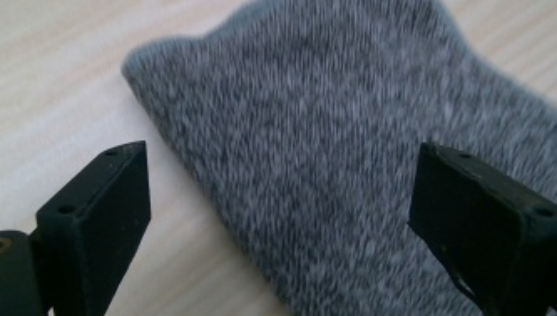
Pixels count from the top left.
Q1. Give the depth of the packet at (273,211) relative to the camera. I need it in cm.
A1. no packet visible

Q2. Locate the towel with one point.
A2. (362,152)

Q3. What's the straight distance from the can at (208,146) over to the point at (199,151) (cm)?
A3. not in the image

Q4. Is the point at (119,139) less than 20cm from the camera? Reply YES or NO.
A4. YES

